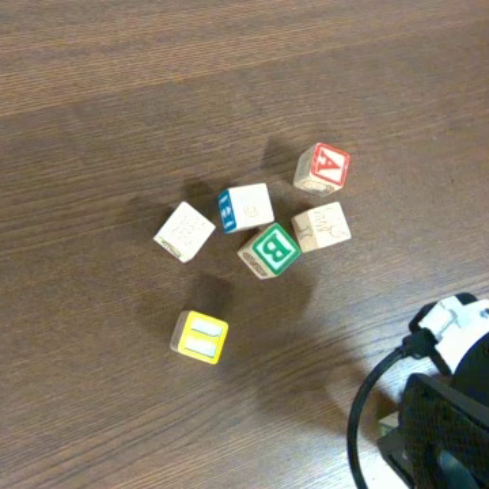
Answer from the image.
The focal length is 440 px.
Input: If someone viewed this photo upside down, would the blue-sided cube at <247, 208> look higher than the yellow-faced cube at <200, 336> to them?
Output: no
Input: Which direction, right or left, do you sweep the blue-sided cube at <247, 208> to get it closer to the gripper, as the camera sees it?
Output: left
